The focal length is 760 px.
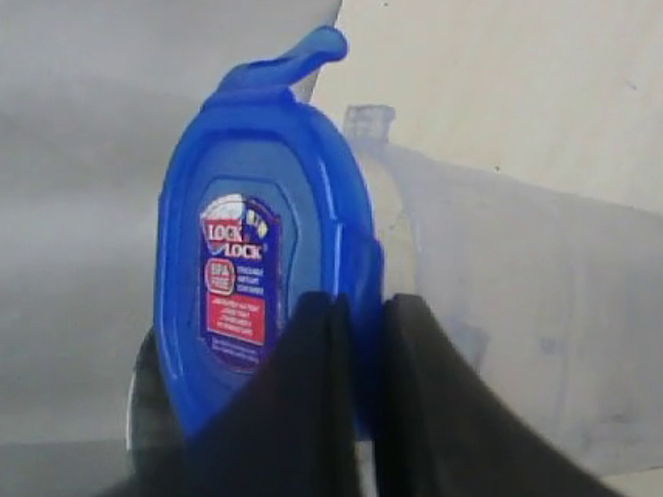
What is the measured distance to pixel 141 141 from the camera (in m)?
0.52

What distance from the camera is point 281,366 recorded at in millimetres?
93

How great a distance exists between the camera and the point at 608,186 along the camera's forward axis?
0.31 meters

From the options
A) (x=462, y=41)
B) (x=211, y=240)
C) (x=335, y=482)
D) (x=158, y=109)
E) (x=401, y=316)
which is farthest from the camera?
(x=158, y=109)

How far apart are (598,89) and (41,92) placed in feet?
1.09

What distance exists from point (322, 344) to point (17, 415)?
52.2 cm

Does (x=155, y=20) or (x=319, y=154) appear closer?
(x=319, y=154)

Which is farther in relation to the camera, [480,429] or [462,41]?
[462,41]

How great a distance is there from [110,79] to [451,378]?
444 millimetres

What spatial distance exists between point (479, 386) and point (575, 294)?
56 mm

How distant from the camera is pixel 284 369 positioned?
92 millimetres

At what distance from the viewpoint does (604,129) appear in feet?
1.03

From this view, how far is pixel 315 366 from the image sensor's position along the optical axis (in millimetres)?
92

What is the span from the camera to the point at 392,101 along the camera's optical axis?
1.543 ft

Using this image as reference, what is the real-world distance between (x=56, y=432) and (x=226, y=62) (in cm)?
29.5

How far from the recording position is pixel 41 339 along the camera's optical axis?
545 millimetres

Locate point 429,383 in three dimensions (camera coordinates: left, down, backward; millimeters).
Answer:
(-11, 15, -88)

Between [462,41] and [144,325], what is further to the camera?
[144,325]

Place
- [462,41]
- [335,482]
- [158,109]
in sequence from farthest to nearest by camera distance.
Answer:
[158,109], [462,41], [335,482]

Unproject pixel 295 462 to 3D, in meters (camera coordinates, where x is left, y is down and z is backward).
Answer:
(0.003, 0.019, -0.072)

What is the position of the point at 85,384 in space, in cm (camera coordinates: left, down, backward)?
(17.6, 9.7, -57.5)

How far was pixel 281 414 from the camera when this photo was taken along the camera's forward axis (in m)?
0.08

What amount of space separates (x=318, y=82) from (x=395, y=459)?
0.52 meters
